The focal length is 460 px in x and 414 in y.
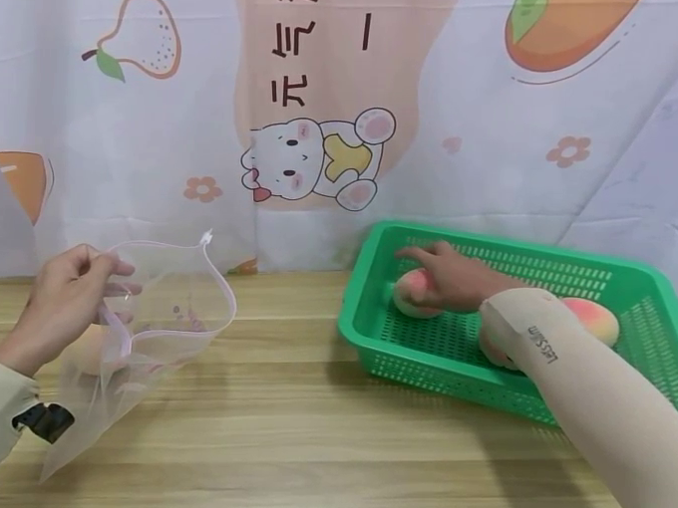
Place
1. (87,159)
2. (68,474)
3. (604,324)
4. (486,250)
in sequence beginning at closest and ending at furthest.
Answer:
(68,474) < (87,159) < (604,324) < (486,250)

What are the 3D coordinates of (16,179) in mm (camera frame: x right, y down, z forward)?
(-372, -98, 474)

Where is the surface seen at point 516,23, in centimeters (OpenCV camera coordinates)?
(18.1, -27.2, 54.8)

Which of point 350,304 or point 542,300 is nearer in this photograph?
point 542,300

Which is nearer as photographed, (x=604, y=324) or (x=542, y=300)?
(x=542, y=300)

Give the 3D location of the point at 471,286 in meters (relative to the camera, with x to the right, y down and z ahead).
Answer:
(0.133, 0.038, 0.523)

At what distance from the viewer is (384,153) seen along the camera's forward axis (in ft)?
2.025

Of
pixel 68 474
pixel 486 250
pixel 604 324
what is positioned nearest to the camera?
pixel 68 474

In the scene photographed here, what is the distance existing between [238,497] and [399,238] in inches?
17.08

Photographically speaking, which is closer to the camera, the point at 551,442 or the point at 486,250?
the point at 551,442

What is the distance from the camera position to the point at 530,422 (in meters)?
0.579

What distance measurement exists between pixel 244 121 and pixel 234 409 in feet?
1.233

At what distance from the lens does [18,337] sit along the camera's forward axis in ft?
0.977

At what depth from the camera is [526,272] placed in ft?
2.334

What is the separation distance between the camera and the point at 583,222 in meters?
0.754

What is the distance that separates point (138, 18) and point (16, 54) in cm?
13.7

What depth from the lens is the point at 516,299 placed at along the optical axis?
0.480 m

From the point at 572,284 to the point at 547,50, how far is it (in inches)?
12.83

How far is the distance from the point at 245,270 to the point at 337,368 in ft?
0.763

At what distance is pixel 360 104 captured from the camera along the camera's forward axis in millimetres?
565

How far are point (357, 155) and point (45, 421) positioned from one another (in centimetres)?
47.9

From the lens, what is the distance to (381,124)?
1.919ft

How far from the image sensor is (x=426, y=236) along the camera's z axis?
0.706 m
